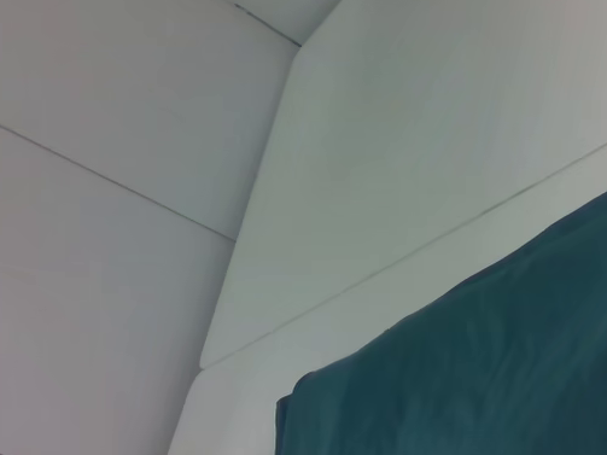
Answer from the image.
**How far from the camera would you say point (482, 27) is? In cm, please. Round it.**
~66 cm.

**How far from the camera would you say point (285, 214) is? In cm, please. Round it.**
~91 cm.

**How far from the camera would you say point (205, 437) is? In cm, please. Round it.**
~80 cm.

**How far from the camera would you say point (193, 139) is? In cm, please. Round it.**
~108 cm.

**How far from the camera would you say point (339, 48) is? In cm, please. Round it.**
~101 cm.

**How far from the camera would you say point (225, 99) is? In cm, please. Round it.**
~112 cm.

